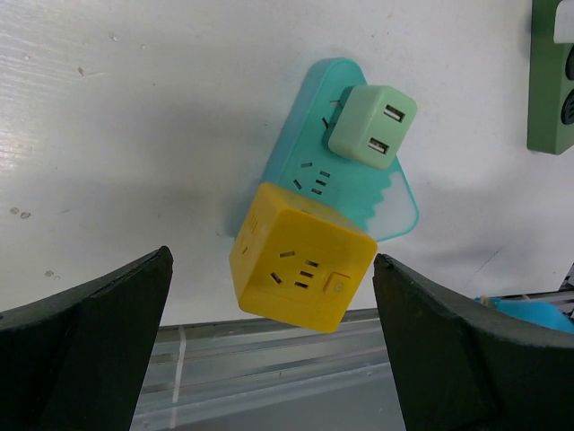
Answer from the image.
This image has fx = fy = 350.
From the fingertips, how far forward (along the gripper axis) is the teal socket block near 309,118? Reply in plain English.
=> Approximately 4.0 inches.
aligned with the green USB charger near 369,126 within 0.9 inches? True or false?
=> False.
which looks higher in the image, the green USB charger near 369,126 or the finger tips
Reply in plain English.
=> In the image, the green USB charger near 369,126 appears higher than the finger tips.
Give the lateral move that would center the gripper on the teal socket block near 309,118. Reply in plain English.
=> 0.8 inches to the right, approximately.
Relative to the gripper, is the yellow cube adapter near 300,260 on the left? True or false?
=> False.
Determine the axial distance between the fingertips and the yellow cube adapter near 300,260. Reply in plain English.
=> 0.6 inches from the fingertips.
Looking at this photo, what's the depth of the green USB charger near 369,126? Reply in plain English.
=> I'd say 7.0 inches.
